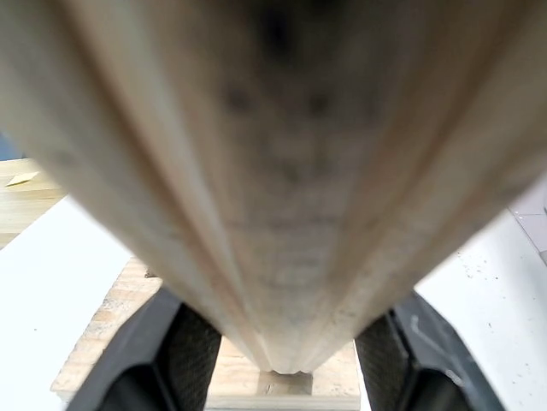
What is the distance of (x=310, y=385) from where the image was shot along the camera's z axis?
12.3 cm

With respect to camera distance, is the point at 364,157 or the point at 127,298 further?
the point at 127,298

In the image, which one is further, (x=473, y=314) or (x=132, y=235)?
(x=473, y=314)

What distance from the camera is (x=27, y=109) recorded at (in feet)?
0.10

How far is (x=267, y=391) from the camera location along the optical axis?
0.408 feet

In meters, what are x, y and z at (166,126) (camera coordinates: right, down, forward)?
(-0.016, -0.013, 0.035)

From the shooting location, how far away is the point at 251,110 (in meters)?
0.03

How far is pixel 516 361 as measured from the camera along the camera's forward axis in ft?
0.61

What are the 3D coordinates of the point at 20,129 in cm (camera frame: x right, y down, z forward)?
(-3.4, -1.3, 3.3)

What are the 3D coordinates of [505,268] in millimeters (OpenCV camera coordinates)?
(207, 39, 239)

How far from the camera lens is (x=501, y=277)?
0.766ft

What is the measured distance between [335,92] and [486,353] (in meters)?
0.24

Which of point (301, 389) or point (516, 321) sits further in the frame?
point (516, 321)

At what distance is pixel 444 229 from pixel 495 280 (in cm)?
25.5

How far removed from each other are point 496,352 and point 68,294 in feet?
1.34

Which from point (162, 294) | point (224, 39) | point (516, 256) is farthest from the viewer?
point (516, 256)

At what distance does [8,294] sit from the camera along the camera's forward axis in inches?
11.68

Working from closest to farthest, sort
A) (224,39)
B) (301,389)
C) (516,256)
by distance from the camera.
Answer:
(224,39) < (301,389) < (516,256)

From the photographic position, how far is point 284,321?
69 millimetres

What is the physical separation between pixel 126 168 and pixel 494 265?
0.31m

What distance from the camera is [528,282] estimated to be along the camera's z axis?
0.23 m

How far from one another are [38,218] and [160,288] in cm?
48.6

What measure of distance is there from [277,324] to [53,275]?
0.37 meters
